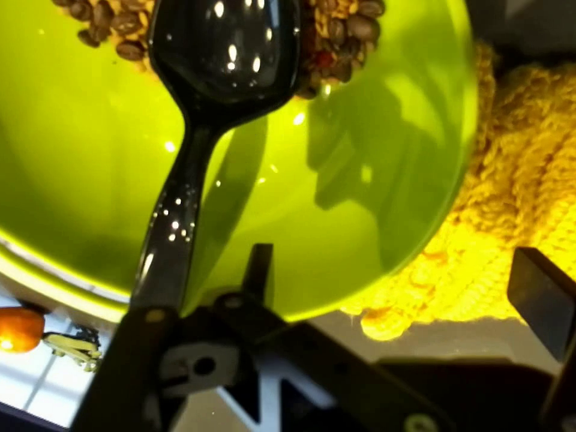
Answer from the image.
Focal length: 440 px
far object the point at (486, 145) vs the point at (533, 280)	point at (486, 145)
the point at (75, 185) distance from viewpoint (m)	0.213
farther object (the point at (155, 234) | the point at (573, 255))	point at (573, 255)
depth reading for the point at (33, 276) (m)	0.203
